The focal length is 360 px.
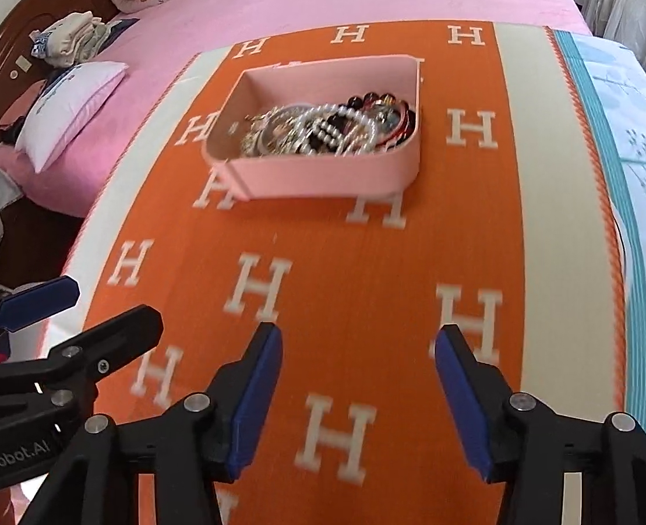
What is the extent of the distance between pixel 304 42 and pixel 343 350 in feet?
1.31

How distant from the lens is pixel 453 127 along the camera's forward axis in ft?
0.93

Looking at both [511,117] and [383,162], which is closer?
[383,162]

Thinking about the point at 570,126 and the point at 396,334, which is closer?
the point at 396,334

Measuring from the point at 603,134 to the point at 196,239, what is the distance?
1.267ft

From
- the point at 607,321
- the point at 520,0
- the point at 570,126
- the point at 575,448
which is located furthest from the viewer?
the point at 520,0

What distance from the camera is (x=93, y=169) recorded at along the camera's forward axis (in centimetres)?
73.2

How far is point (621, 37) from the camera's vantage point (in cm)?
87.5

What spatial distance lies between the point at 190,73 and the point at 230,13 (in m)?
0.63

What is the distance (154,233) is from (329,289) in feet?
0.62

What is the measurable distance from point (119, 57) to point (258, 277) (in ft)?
4.12

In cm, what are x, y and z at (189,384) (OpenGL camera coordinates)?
(-9.9, -9.0, -24.1)

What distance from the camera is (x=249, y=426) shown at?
81 millimetres

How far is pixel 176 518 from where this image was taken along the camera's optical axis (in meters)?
0.05

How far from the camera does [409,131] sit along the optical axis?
0.27 meters

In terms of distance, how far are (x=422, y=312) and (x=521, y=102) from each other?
0.744 feet

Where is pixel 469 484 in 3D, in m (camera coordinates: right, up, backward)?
(0.081, -0.131, -0.167)

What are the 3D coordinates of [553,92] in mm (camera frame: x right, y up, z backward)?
(227, 169, -273)

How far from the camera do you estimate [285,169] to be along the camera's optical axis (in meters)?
0.26

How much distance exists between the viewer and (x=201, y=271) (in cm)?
28.3

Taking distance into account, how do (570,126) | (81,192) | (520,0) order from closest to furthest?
1. (570,126)
2. (520,0)
3. (81,192)

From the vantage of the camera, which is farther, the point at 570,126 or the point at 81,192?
the point at 81,192

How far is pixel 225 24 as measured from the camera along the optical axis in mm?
831
